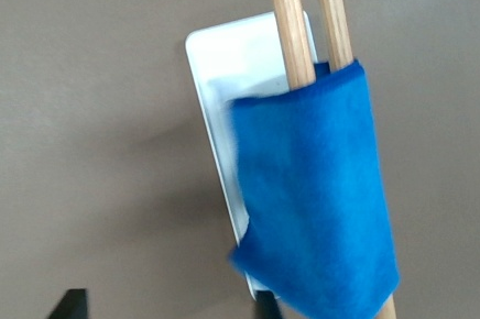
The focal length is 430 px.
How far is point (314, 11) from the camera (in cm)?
36.4
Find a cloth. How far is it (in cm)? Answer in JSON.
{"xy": [317, 244], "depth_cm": 25.6}
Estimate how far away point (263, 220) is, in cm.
29.9
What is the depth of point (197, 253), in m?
0.367
